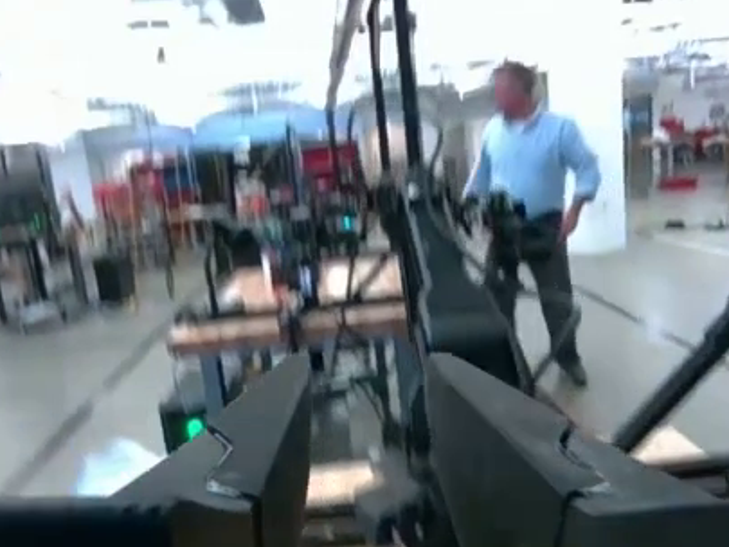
**Question:** Q: distance between the spot at pixel (215, 306) and the spot at pixel (126, 36)? I need it in feet.
**Answer:** Roughly 13.3 ft in a straight line.

**Question:** Q: distance between the spot at pixel (663, 207) and the spot at pixel (643, 189)? I need it in feet.
**Answer:** Roughly 0.8 ft in a straight line.

**Question:** Q: distance between the spot at pixel (49, 168) and the spot at pixel (209, 173)? I need it in feet.
**Answer:** Roughly 4.8 ft in a straight line.

**Question:** Please tell me the depth of the spot at pixel (215, 306) as seen from the camera. I need it in feet.
**Answer:** Roughly 6.3 ft.

**Question:** Is it more than 30 ft from the camera to the spot at pixel (49, 168)?
**Answer:** No.

